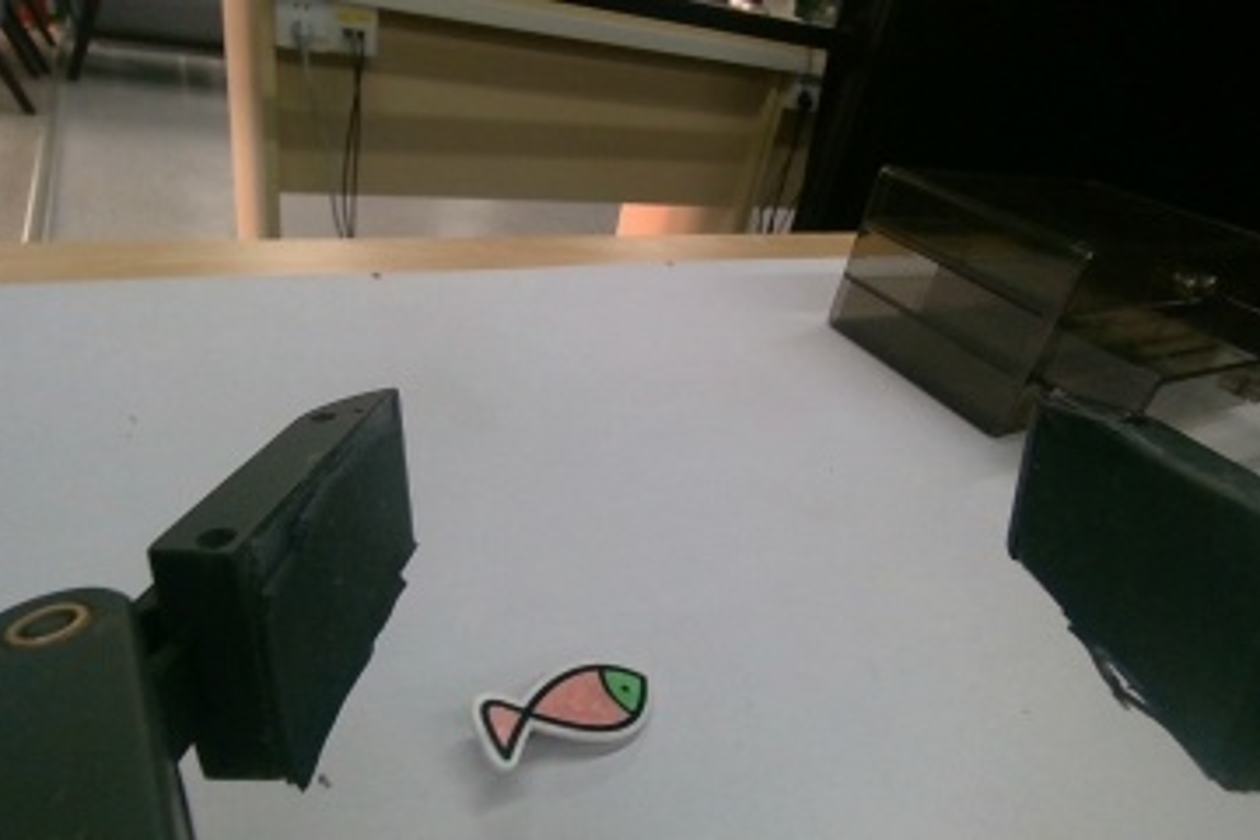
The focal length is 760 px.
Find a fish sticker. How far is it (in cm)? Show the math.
Pixel: (589, 705)
Endpoints: (554, 676), (570, 737)
Size in pixels = sqrt((570 - 554)**2 + (737 - 676)**2) = 63 px
True size ~ 1.7 cm
Depth = focal length * true size / size in pixels = 760 * 1.7 / 63 = 20.5 cm
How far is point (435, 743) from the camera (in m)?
0.193
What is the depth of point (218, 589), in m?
0.063
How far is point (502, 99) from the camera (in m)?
1.566
